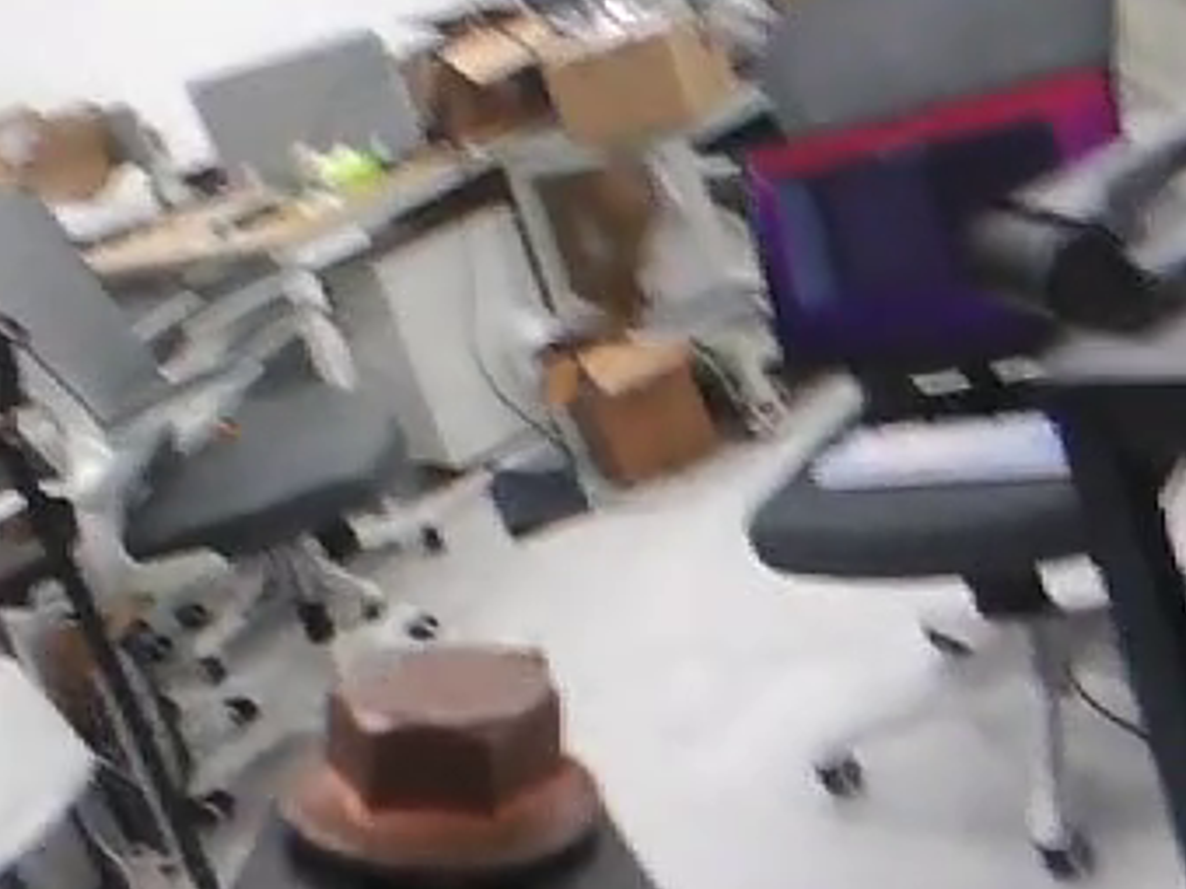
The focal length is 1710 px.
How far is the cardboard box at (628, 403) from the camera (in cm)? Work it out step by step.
Physical size: about 30.1 cm
Opposite edges: (609, 344), (653, 477)
Size in the image = sqrt((653 - 609)^2 + (477 - 344)^2) = 140 px
Distance = focal length * physical size / size in the image = 1710 * 30.1 / 140 = 367.6 cm
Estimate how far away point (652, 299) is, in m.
3.89
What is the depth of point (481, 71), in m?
3.89
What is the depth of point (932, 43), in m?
2.13
